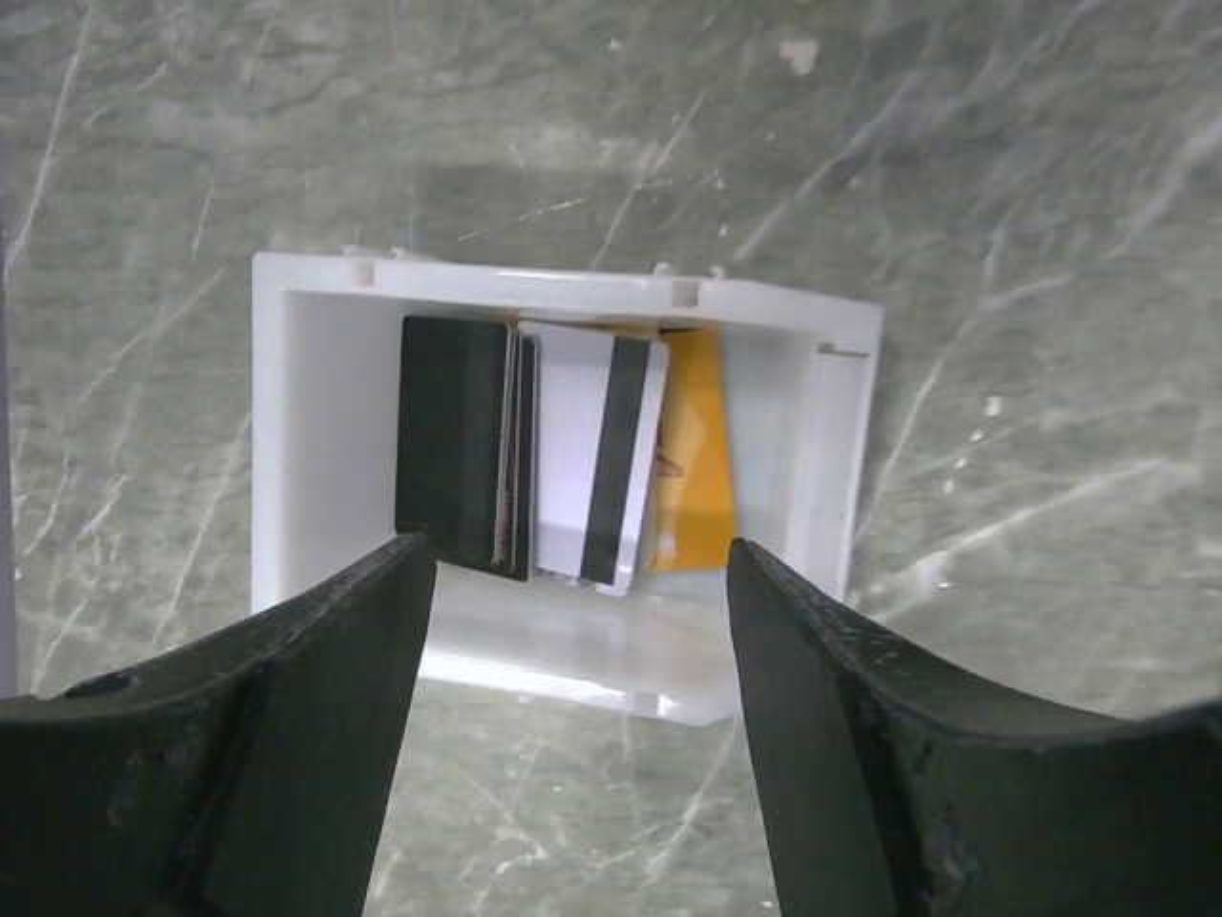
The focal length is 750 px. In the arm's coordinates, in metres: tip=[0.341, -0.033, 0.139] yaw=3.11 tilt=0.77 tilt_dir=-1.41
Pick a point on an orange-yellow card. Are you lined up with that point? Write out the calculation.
Orange-yellow card: at (695, 449)
Where the gripper would land if it went straight down: (679, 476)
Error right in the picture ≈ 0.006 m
Error up in the picture ≈ 0.010 m
Picture right, in the arm's axes = (cos(yaw), sin(yaw)) = (cos(3.11), sin(3.11)) = (-1.000, 0.032)
Picture up, in the arm's axes = (-sin(yaw), cos(yaw)) = (-0.032, -1.000)
Move = error right × picture right + error up × picture up = 0.006 × (-1.000, 0.032) + 0.010 × (-0.032, -1.000) = (-0.006, -0.010) m
Goal = tip + move = (0.341, -0.033) + (-0.006, -0.010) = (0.335, -0.043) m
Length of the move = √((-0.006)² + (-0.010)²) = 0.012 m
Lined up (within 0.02 m)? 0.012 < 0.02, so yes
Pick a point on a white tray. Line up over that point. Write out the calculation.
White tray: at (306, 440)
Where the gripper would land if it went straight down: (679, 476)
Error right in the picture ≈ -0.107 m
Error up in the picture ≈ 0.017 m
Picture right, in the arm's axes = (cos(yaw), sin(yaw)) = (cos(3.11), sin(3.11)) = (-1.000, 0.032)
Picture up, in the arm's axes = (-sin(yaw), cos(yaw)) = (-0.032, -1.000)
Move = error right × picture right + error up × picture up = -0.107 × (-1.000, 0.032) + 0.017 × (-0.032, -1.000) = (0.106, -0.020) m
Goal = tip + move = (0.341, -0.033) + (0.106, -0.020) = (0.447, -0.053) m
Length of the move = √(0.106² + (-0.020)²) = 0.108 m
Already lined up (within 0.02 m)? 0.108 ≥ 0.02, so no
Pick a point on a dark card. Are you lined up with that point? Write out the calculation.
Dark card: at (455, 469)
Where the gripper would land if it went straight down: (679, 476)
Error right in the picture ≈ -0.079 m
Error up in the picture ≈ 0.003 m
Picture right, in the arm's axes = (cos(yaw), sin(yaw)) = (cos(3.11), sin(3.11)) = (-1.000, 0.032)
Picture up, in the arm's axes = (-sin(yaw), cos(yaw)) = (-0.032, -1.000)
Move = error right × picture right + error up × picture up = -0.079 × (-1.000, 0.032) + 0.003 × (-0.032, -1.000) = (0.079, -0.006) m
Goal = tip + move = (0.341, -0.033) + (0.079, -0.006) = (0.420, -0.039) m
Length of the move = √(0.079² + (-0.006)²) = 0.079 m
Lined up (within 0.02 m)? 0.079 ≥ 0.02, so no
